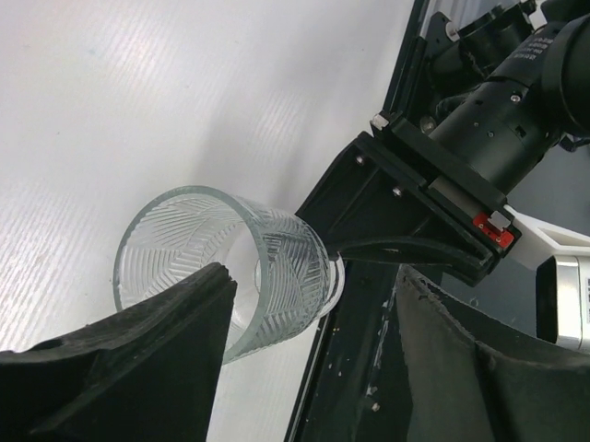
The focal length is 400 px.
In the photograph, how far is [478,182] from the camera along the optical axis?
7.35 inches

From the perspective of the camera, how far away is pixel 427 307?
0.323 feet

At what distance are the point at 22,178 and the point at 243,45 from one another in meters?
0.229

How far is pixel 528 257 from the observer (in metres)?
0.188

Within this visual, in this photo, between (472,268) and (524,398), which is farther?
(472,268)

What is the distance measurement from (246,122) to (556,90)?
27.5 centimetres

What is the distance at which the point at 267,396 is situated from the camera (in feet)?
1.216

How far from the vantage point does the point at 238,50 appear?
402 millimetres

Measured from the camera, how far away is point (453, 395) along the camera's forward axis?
0.078 m

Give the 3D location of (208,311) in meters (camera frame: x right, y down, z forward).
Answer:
(-0.026, 0.028, 0.123)

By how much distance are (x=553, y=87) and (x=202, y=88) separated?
0.960 feet

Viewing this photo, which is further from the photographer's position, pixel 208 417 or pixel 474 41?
pixel 474 41

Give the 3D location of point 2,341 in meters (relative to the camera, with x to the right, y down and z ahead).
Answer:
(-0.202, 0.083, 0.289)

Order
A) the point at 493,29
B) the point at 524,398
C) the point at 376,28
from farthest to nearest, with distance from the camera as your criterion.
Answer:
the point at 376,28
the point at 493,29
the point at 524,398

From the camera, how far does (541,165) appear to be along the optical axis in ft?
2.075

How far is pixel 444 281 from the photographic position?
19.09 inches

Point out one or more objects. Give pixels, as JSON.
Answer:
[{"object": "wine glass", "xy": [188, 244]}]

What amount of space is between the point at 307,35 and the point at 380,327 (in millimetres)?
334
